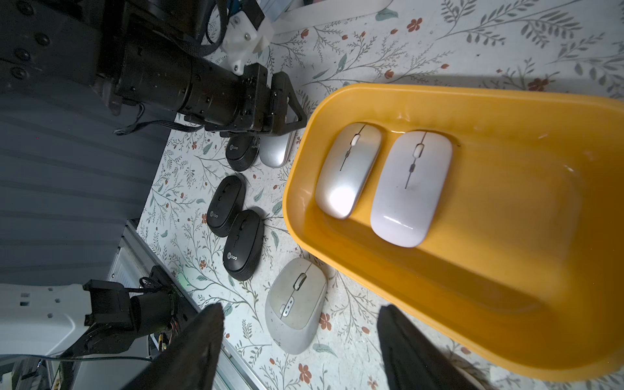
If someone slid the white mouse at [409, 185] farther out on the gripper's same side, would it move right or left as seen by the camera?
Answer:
right
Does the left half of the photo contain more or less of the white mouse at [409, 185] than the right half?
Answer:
less
